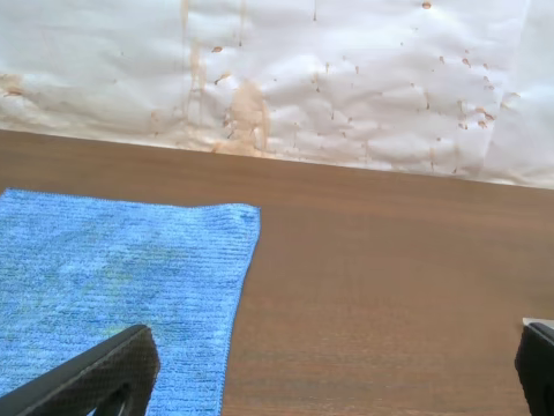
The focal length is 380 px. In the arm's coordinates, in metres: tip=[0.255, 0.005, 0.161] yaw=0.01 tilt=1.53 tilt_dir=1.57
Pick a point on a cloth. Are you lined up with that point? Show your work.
Cloth: pixel (88, 266)
Where the gripper would land if lowered vertically: below the image
Offset right in the image ≈ -0.219 m
Offset up in the image ≈ 0.200 m
Image right, in the arm's axes = (cos(yaw), sin(yaw)) = (cos(0.01), sin(0.01)) = (1.000, 0.010)
Image up, in the arm's axes = (-sin(yaw), cos(yaw)) = (-0.010, 1.000)
Move = offset right * image right + offset up * image up = -0.219 * (1.000, 0.010) + 0.200 * (-0.010, 1.000) = (-0.221, 0.198) m
Target = tip + move = (0.255, 0.005) + (-0.221, 0.198) = (0.034, 0.203) m
Distance to move = sqrt((-0.221)^2 + 0.198^2) = 0.297 m
Lined up (within 0.02 m)? 0.297 >= 0.02, so no
